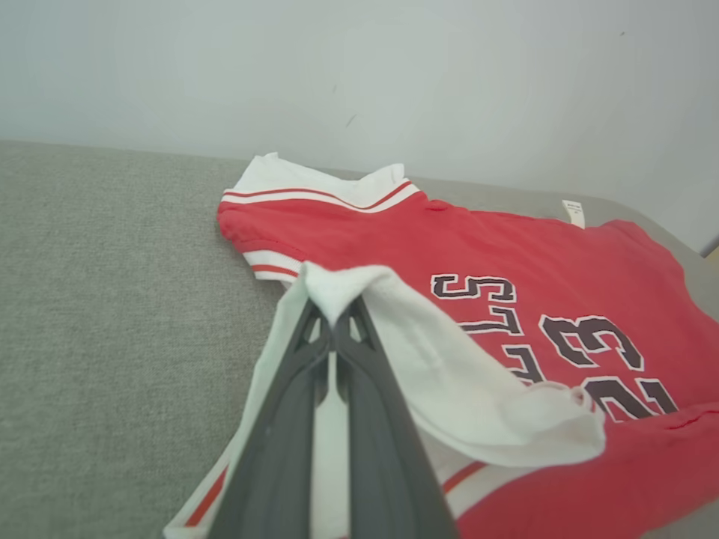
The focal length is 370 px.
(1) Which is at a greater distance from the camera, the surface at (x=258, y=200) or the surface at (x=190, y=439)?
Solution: surface at (x=258, y=200)
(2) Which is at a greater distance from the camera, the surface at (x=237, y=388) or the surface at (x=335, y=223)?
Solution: surface at (x=335, y=223)
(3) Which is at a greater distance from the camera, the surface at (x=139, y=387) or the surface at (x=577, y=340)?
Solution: surface at (x=577, y=340)
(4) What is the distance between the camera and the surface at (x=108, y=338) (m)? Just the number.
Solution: 0.151
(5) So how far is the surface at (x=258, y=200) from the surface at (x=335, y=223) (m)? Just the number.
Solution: 0.059
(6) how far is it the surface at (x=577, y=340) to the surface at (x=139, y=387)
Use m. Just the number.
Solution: 0.278
